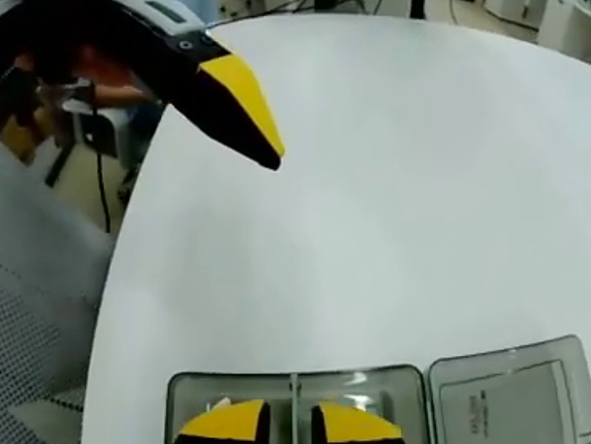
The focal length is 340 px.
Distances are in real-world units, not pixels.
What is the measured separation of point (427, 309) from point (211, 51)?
186 mm

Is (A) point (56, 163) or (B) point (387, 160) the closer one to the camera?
(B) point (387, 160)

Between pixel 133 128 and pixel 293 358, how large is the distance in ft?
2.662

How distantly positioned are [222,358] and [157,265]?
0.086 m

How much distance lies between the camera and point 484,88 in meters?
0.379

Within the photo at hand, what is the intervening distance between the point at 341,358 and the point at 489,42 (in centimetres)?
64.6

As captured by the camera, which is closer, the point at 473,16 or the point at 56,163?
the point at 56,163

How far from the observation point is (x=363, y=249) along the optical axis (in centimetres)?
22.8

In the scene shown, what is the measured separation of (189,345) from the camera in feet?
0.620

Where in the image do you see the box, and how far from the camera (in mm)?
[380,393], 140 mm

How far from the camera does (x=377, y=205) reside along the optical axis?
0.252m

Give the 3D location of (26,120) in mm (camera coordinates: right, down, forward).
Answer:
(-1384, -570, 1291)

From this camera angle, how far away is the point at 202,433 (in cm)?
8.2

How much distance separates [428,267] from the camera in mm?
217

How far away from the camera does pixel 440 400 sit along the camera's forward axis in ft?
0.440

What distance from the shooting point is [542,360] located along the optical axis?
0.473 ft

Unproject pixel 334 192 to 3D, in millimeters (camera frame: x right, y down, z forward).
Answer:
(30, -23, 262)

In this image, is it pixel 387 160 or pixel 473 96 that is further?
pixel 473 96
